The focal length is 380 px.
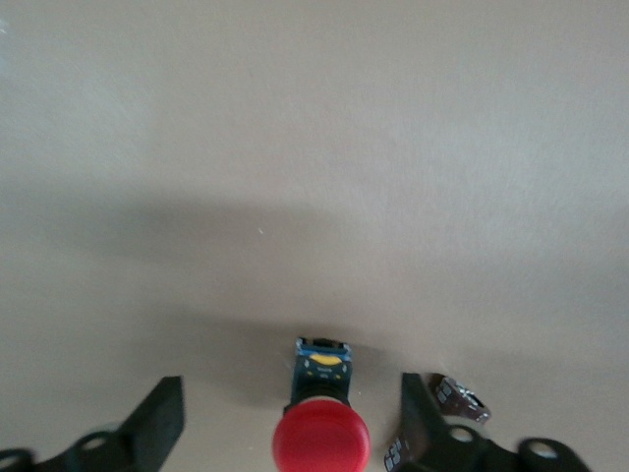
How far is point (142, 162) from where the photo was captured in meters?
0.205

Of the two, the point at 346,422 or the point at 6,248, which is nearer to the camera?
the point at 346,422

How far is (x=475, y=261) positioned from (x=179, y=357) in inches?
7.01

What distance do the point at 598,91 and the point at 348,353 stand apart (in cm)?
19.4

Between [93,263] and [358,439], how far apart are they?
0.168 meters

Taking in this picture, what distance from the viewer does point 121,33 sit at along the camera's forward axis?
197 mm

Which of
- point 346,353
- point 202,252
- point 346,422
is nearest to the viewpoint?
point 346,422

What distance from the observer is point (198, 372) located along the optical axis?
220 mm

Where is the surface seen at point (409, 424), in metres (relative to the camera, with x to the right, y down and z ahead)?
(0.033, 0.066, 0.135)

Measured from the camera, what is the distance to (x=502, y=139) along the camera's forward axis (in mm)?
207

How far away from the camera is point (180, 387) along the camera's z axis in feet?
0.494

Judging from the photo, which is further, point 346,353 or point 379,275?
point 379,275

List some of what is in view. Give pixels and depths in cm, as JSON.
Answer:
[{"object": "red push-button", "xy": [320, 441], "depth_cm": 14.4}]

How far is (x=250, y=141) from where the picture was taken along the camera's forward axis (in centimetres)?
20.5

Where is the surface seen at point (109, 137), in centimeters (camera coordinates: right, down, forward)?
(-11.2, -5.5, 20.3)

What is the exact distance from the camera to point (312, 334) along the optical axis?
219 mm

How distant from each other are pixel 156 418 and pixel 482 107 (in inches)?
8.24

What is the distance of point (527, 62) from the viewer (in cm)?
20.2
